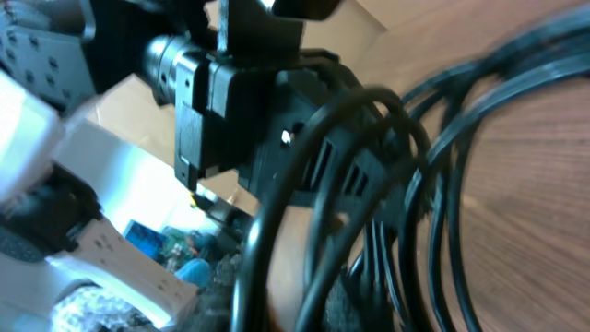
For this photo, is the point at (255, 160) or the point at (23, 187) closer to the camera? point at (255, 160)
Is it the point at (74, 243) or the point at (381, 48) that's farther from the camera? point at (381, 48)
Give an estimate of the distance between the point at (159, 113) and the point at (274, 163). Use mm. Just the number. 924
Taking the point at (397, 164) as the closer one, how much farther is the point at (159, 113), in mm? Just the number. 834
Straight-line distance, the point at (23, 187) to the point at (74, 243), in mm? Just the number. 85
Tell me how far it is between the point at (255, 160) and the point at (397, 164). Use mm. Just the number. 65
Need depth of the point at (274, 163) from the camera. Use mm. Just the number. 139
